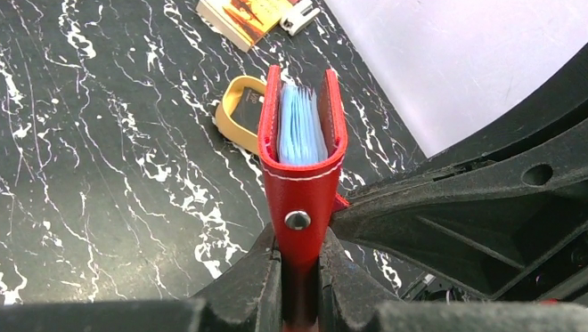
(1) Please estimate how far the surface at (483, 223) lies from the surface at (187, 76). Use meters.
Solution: 0.511 m
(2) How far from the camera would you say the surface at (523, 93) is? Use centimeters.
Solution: 67.5 cm
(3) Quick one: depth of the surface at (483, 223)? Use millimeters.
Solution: 152 mm
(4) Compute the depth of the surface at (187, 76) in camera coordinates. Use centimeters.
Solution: 57.9 cm
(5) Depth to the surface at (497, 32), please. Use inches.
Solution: 26.7 in
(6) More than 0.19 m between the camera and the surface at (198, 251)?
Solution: yes
